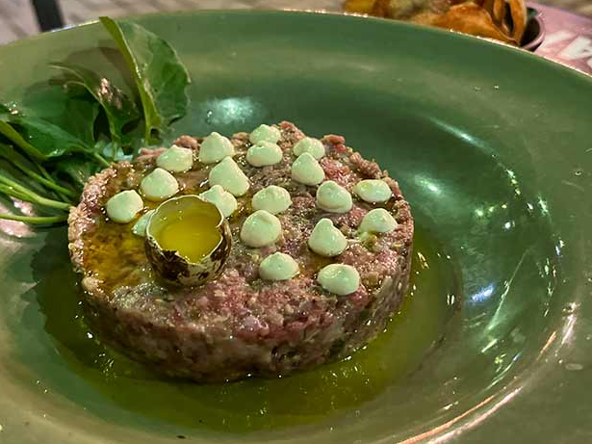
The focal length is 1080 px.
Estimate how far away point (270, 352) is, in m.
0.347
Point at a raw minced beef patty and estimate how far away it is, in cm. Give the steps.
Position in the image: (239, 293)
Opposite edges: (83, 284), (409, 261)
Size in the image = sqrt((409 - 83)**2 + (284 - 261)**2) = 327 px
Physical size ~ 10.7 cm
Depth = focal length * physical size / size in the image = 1080 * 10.7 / 327 = 35.3 cm
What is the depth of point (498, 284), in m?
0.374
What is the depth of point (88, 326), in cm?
37.8
